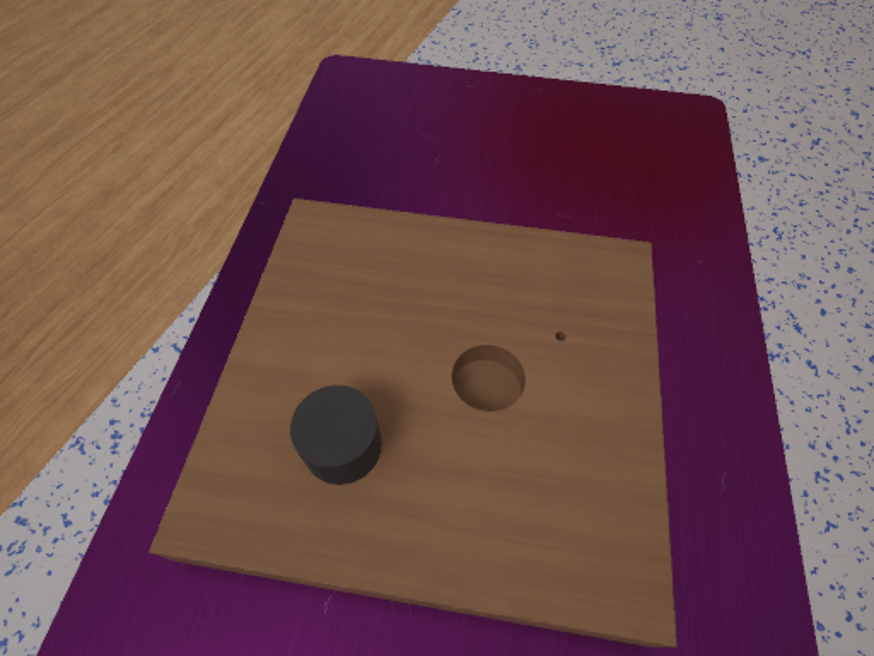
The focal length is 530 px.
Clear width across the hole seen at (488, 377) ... 3.4 centimeters
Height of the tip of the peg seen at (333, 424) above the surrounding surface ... 2.5 centimeters
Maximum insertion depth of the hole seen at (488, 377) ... 1.6 centimeters
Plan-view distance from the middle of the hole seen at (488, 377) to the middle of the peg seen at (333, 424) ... 7.3 centimeters
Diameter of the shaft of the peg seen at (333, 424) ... 3.4 centimeters
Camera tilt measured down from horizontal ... 59°
